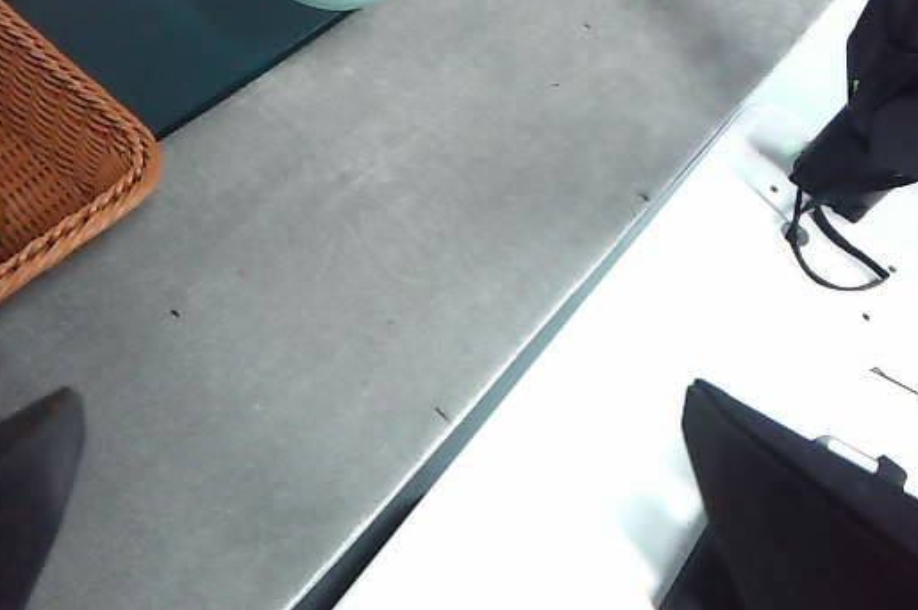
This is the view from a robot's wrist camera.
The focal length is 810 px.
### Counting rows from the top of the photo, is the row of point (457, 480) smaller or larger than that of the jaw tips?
larger

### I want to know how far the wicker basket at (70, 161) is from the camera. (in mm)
464

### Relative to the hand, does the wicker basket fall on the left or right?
left

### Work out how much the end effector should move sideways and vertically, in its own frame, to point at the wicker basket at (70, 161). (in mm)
left: 182 and down: 65

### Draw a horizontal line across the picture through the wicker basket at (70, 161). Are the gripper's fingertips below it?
yes

